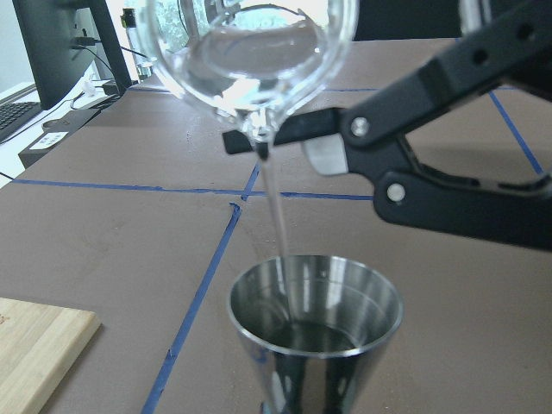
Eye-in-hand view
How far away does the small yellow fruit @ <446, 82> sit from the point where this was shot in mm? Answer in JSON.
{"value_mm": null}

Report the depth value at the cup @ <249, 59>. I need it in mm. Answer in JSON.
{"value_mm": 158}

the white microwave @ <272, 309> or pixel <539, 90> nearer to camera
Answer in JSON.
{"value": null}

